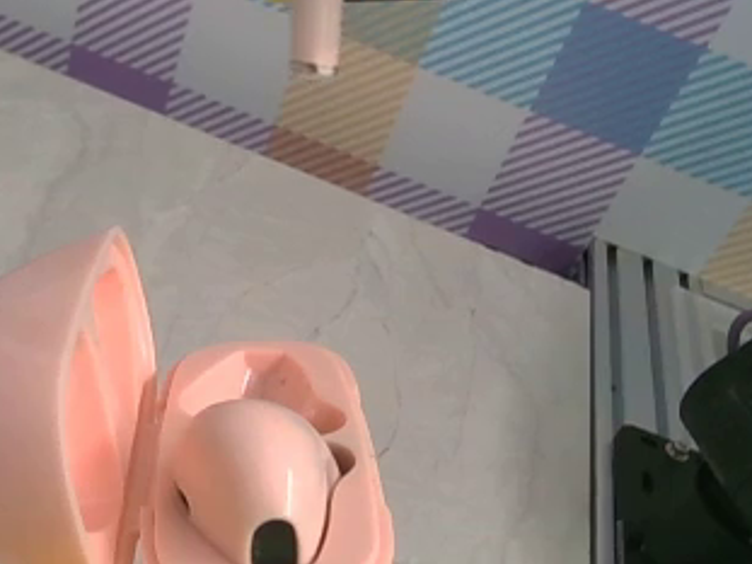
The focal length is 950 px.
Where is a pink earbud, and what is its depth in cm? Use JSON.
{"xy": [252, 470], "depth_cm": 6.9}
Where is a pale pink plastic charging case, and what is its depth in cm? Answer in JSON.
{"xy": [49, 429], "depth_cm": 7.5}
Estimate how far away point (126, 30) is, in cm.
74.5
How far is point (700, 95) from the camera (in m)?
0.657
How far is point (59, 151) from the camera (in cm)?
62.1
